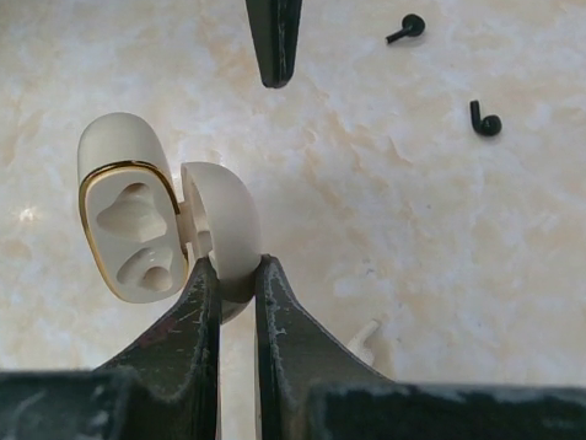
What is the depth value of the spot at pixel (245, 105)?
approx. 39.6cm

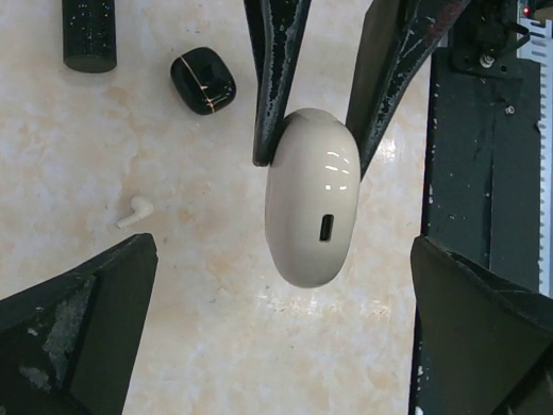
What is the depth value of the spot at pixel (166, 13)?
approx. 38.8cm

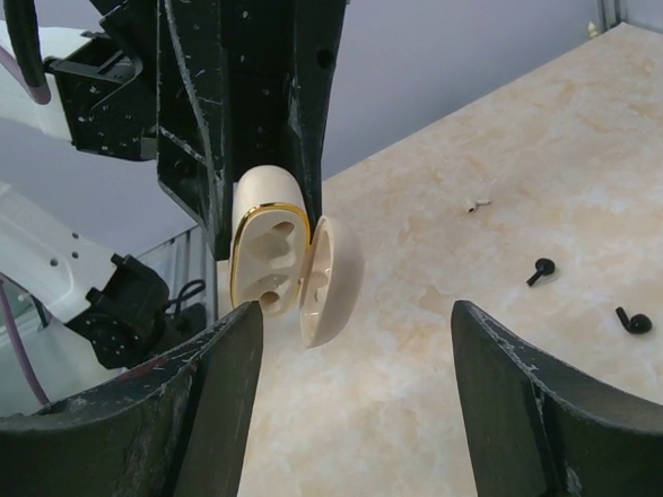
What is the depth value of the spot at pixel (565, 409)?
approx. 6.7cm

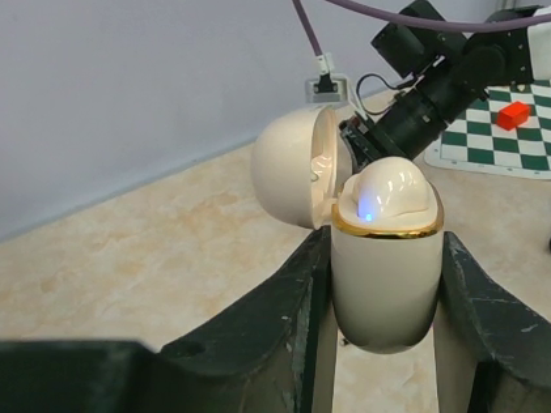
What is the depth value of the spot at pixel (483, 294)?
approx. 9.5cm

